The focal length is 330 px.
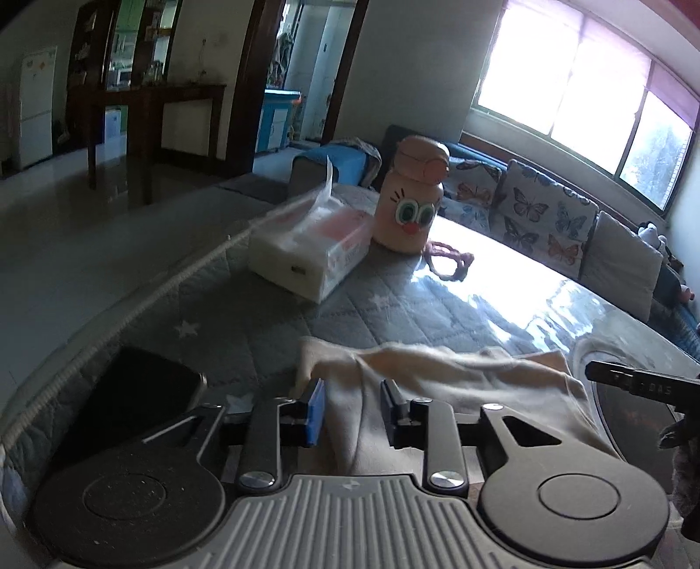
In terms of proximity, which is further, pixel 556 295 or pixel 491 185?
pixel 491 185

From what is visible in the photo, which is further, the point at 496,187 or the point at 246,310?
the point at 496,187

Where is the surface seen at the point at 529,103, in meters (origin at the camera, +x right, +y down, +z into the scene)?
(1.420, -1.655, 1.976)

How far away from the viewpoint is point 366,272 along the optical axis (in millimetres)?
375

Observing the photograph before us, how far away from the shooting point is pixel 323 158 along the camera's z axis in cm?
129.0

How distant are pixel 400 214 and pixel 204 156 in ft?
8.285

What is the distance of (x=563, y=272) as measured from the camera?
156.6 centimetres

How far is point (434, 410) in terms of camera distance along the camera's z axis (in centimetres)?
9.8

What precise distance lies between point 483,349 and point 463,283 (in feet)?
0.483

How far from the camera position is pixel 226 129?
82.81 inches

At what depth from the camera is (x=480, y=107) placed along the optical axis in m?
2.107

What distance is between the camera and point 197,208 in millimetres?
1879

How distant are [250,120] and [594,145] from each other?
284.8 centimetres

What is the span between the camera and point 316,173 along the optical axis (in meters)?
1.263

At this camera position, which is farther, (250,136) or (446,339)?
(250,136)

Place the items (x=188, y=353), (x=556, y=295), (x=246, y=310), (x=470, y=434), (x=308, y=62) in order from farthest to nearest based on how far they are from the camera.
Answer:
(x=308, y=62)
(x=556, y=295)
(x=246, y=310)
(x=188, y=353)
(x=470, y=434)

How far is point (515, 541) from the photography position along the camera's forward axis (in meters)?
0.039

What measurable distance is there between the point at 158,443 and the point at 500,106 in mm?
2890

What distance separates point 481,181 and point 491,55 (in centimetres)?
142.5

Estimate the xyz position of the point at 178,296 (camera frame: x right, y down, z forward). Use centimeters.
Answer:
(-16.1, -1.1, 27.0)

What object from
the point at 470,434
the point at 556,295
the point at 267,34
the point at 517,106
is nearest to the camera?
the point at 470,434

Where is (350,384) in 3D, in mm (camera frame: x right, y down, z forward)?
(-2, 50, 209)

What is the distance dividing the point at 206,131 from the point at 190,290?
2.533 meters
